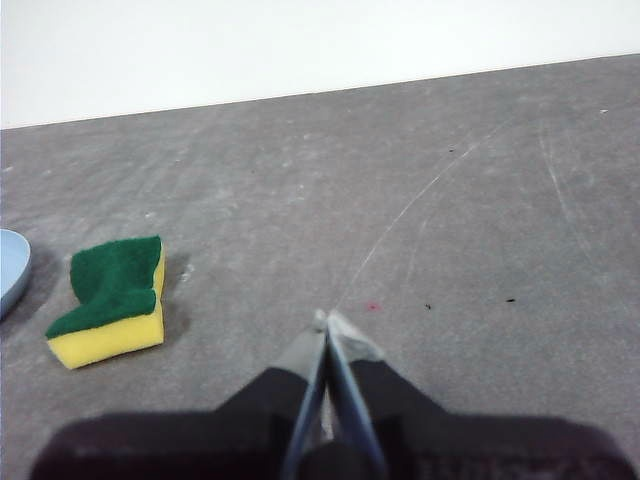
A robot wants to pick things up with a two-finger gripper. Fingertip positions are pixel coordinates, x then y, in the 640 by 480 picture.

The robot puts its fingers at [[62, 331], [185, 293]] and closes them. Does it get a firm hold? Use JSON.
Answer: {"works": true}

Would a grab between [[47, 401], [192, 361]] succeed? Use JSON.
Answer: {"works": false, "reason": "slips"}

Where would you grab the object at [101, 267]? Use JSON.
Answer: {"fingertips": [[68, 306], [182, 271]]}

